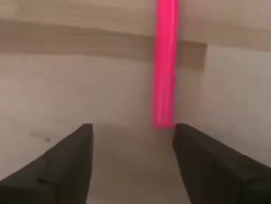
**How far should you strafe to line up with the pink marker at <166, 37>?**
Right: 1.2 centimetres.

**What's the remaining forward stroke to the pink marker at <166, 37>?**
1.2 centimetres.

